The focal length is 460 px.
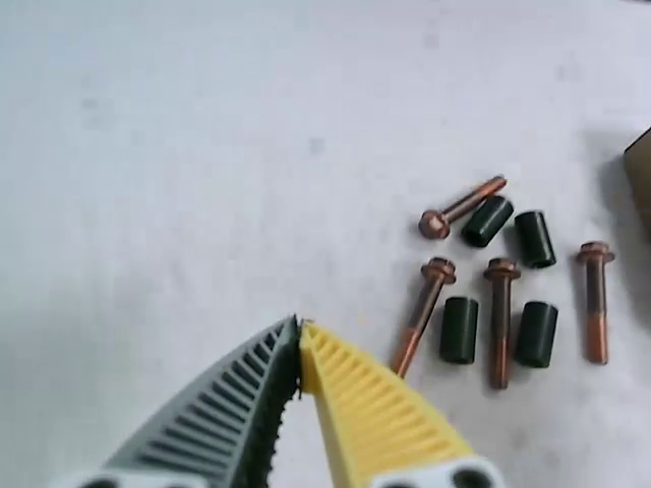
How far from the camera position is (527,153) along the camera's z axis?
12.84 inches

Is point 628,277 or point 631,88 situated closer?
point 628,277

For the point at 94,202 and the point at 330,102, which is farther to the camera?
the point at 330,102

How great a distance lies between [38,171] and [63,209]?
0.107 ft

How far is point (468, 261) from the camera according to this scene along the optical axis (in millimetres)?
280

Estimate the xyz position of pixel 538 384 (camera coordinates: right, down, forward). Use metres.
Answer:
(0.115, 0.077, 0.251)

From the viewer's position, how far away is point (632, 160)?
0.326 m

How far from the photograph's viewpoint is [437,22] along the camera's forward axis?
14.94 inches

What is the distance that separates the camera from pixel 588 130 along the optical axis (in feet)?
1.127

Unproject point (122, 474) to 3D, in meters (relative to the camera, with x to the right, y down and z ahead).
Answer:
(-0.033, 0.038, 0.075)

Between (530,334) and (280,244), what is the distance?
14.7 centimetres

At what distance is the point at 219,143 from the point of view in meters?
0.298

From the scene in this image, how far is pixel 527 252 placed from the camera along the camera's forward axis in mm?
277

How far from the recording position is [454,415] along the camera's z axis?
23.9 cm

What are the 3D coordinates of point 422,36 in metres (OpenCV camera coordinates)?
(0.077, -0.166, 0.369)

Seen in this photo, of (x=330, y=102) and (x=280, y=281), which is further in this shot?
(x=330, y=102)

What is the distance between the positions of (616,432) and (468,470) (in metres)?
0.221

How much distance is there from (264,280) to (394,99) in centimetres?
16.9

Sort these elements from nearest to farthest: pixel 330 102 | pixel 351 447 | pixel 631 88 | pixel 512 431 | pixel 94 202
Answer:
pixel 351 447, pixel 512 431, pixel 94 202, pixel 330 102, pixel 631 88

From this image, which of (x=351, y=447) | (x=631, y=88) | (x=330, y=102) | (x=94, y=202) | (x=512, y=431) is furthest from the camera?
(x=631, y=88)

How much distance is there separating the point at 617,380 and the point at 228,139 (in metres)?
0.273

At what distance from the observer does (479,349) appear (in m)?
0.256
